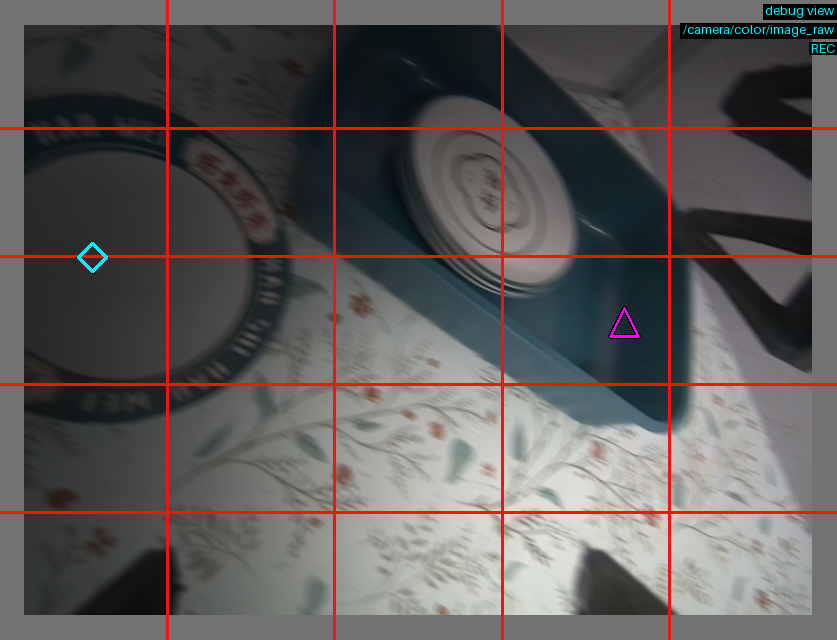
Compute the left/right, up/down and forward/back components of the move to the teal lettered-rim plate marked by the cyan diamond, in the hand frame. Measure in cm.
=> It's 15.4 cm to the left, 1.6 cm up and 16.9 cm forward.
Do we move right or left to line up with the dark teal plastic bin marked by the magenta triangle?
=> Right, as far as I can tell.
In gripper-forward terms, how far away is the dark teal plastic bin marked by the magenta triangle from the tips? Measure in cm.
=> Around 30.5 cm to go.
